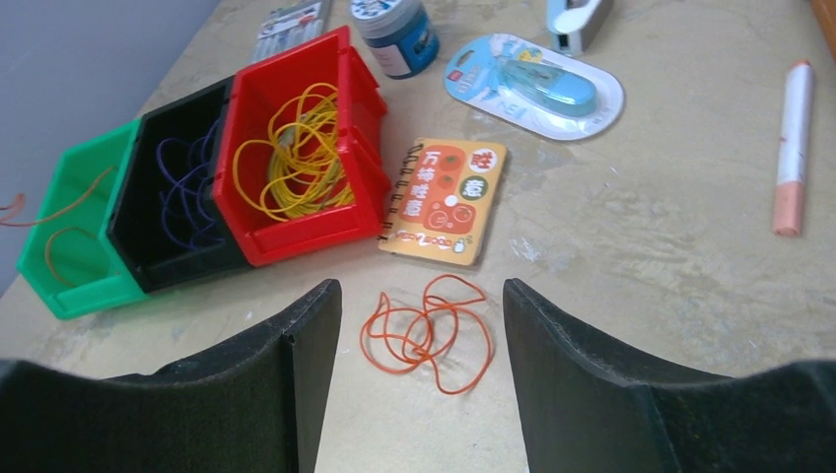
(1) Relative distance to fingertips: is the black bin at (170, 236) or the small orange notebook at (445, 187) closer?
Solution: small orange notebook
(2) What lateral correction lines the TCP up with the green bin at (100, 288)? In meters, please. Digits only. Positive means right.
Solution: -0.306
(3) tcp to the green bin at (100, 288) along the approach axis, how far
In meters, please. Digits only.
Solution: 0.135
